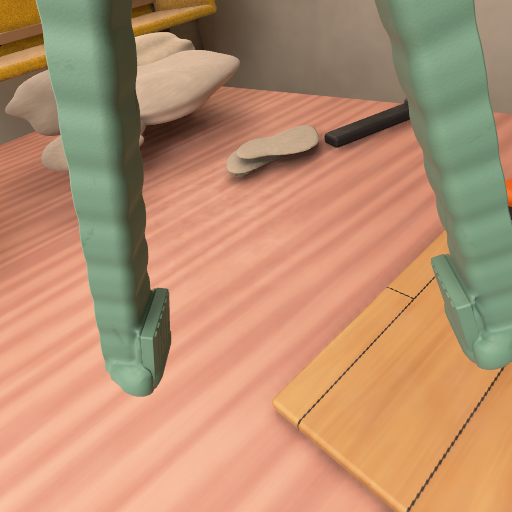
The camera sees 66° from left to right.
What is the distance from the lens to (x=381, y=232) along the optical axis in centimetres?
70.7

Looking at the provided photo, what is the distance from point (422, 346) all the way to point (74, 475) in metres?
0.44

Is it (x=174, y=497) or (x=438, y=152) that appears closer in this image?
(x=438, y=152)

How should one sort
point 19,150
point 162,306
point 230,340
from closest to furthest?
point 162,306
point 230,340
point 19,150

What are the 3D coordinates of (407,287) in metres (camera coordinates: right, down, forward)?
(0.216, 0.045, 0.566)

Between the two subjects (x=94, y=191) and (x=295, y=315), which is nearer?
(x=94, y=191)

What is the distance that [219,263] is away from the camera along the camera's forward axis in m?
0.73

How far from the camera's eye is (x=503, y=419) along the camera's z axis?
0.40 meters

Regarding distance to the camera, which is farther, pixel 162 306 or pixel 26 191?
pixel 26 191

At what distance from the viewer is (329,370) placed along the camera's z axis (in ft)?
1.58

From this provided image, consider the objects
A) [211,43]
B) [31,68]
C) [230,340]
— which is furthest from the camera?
[211,43]

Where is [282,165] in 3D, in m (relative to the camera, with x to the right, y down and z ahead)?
(0.067, -0.229, 1.003)

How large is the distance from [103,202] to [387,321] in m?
0.46

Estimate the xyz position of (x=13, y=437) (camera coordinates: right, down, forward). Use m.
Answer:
(-0.316, 0.236, 0.516)

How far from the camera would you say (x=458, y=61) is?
10.2cm

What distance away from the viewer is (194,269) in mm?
728

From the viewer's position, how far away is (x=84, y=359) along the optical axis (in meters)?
0.60

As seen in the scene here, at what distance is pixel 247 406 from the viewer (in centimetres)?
48.6

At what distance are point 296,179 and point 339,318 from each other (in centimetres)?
45.0

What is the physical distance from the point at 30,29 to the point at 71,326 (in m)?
2.19

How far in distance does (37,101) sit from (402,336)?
1.23m

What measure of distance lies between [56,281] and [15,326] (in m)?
0.12

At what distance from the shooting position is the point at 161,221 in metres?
0.90
